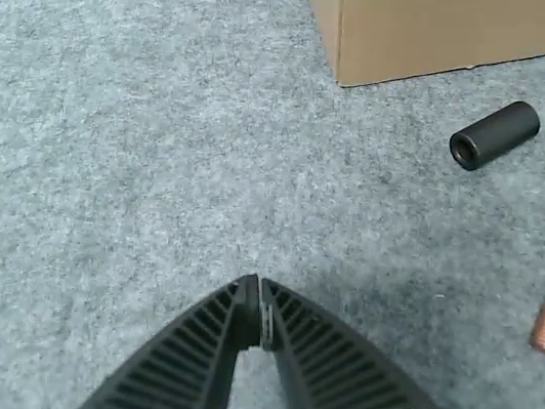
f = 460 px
<question>Estimate the distance from the camera to the spot at pixel column 457, row 222. Use a full sentence.</question>
<answer>From the lens, the spot at pixel column 457, row 222 is about 19.2cm away.</answer>
<question>distance camera the spot at pixel column 390, row 205
Use a full sentence.</question>
<answer>The spot at pixel column 390, row 205 lies at roughly 19.8cm from the camera.</answer>
<question>From the camera's point of view, is the spot at pixel column 514, row 390 or the spot at pixel column 428, row 237 farther away? Use a full sentence.</question>
<answer>Of the two, the spot at pixel column 428, row 237 and the spot at pixel column 514, row 390, the farther is the spot at pixel column 428, row 237.</answer>
<question>Checking: how far is the spot at pixel column 367, row 318 from my camera right now? Use a full sentence.</question>
<answer>The photo places the spot at pixel column 367, row 318 at a depth of 17.6cm.</answer>
<question>How long would a straight line from the spot at pixel column 367, row 318 to the spot at pixel column 428, row 237 be? Use a full sentence.</question>
<answer>The estimated distance from the spot at pixel column 428, row 237 to the spot at pixel column 367, row 318 is 4.4cm.</answer>
<question>depth from camera for the spot at pixel column 192, row 393
Use a full sentence.</question>
<answer>The spot at pixel column 192, row 393 is at a depth of 8.8cm.</answer>
<question>What's the z-distance of the spot at pixel column 400, row 1 from the camera? Use a full sentence.</question>
<answer>The distance between the camera and the spot at pixel column 400, row 1 comes out to 18.1cm.</answer>
